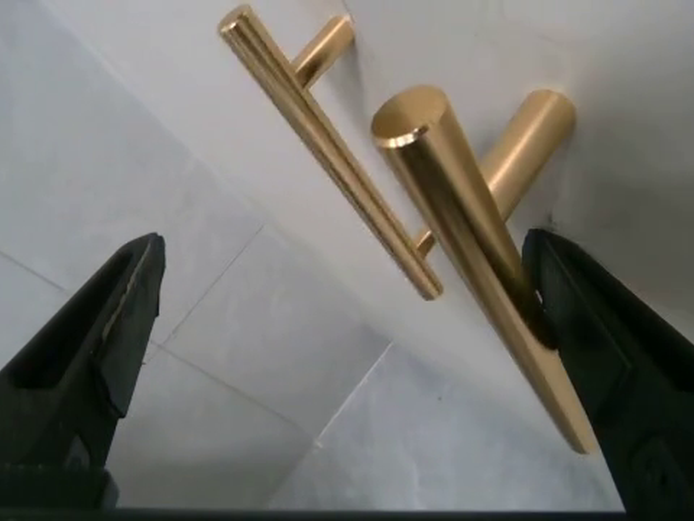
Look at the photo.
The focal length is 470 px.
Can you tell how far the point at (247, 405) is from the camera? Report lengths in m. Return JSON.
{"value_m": 0.694}
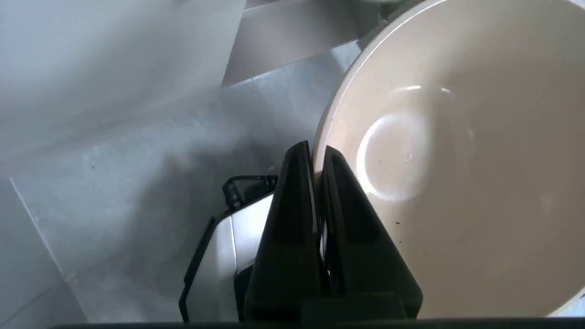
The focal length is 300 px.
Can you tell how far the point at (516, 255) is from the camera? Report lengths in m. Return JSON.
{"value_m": 0.146}
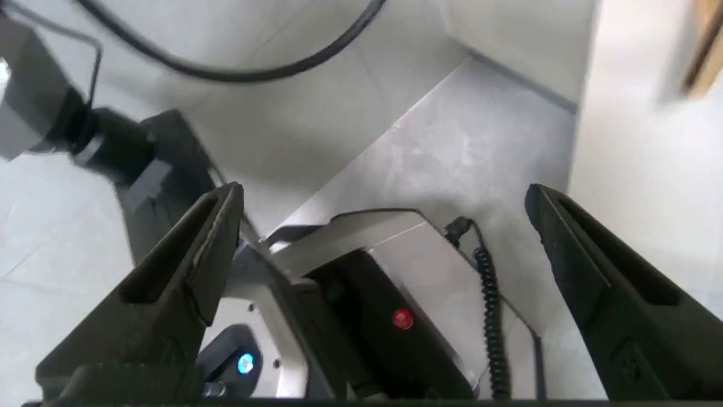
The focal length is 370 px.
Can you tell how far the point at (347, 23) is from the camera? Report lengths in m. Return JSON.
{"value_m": 0.706}
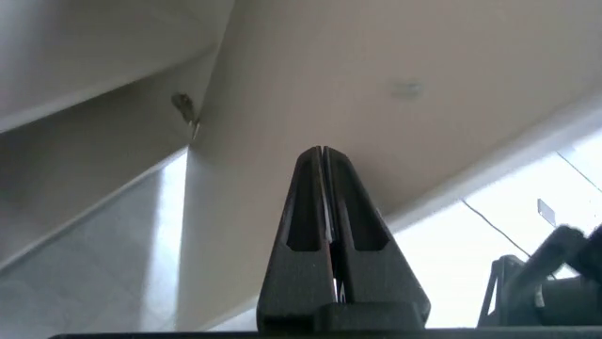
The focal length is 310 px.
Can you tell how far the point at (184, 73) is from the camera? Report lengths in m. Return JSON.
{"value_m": 0.545}
